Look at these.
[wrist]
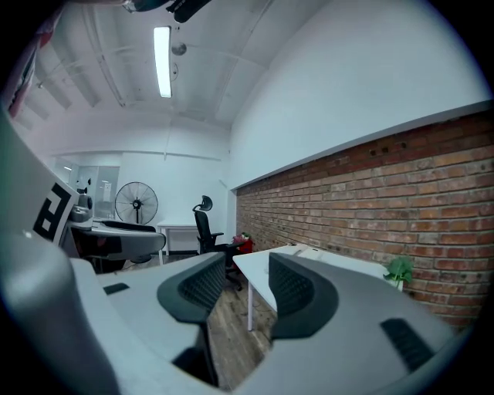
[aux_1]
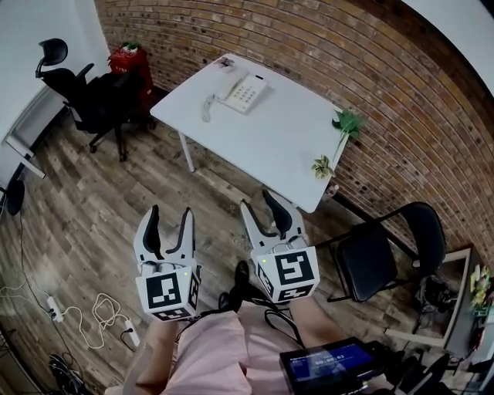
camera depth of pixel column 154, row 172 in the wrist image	6 feet
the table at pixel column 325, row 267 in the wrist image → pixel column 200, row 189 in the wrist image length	8 feet
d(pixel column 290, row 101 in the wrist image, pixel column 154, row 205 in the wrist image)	8 feet
